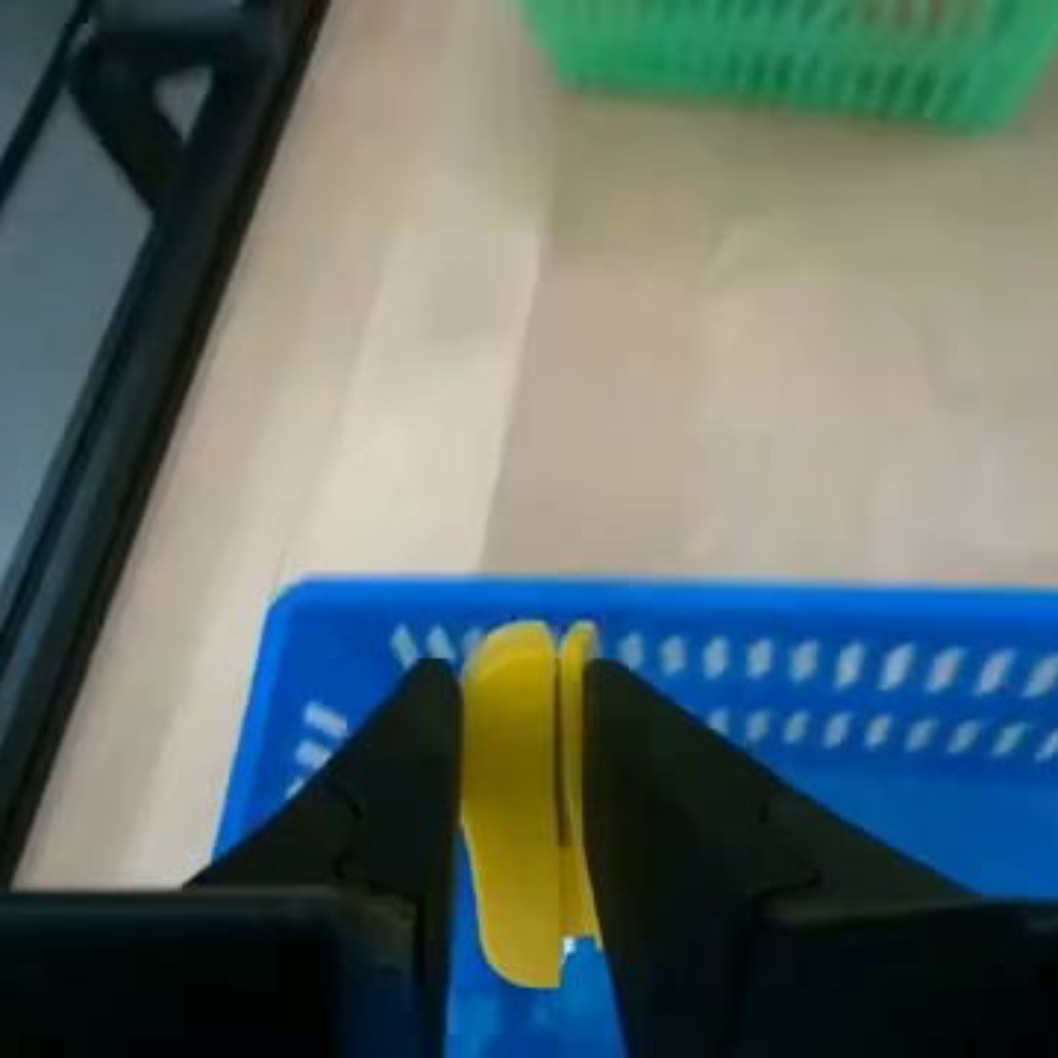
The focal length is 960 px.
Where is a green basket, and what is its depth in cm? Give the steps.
Location: (903, 60)
Edges: (559, 64), (1047, 64)
Span in the image = 1047 - 559 = 488 px
Real span ≈ 12.6 cm
Depth = focal length · real span / span in the image = 960 · 12.6 / 488 = 24.8 cm
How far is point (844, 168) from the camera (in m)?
0.247
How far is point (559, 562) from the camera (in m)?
0.221
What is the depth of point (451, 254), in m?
0.273
